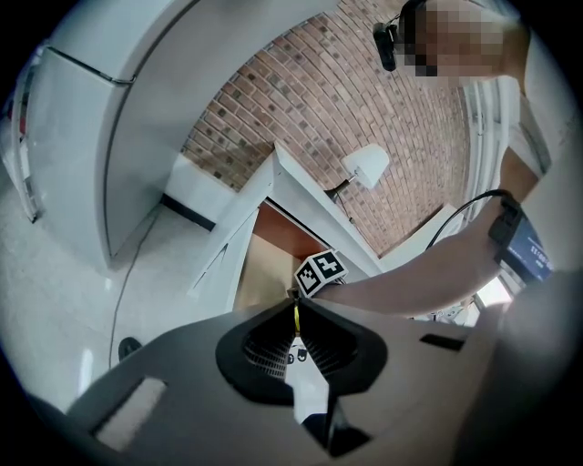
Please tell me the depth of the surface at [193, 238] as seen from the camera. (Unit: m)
0.757 m or so.

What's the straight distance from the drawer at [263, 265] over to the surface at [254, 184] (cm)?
Around 28.5 cm, point to point.

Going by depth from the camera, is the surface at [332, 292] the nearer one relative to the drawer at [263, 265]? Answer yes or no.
Yes.

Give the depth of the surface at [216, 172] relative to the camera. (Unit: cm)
The camera is 71.7 cm from the surface at [216, 172].

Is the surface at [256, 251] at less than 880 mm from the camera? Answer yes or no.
Yes.

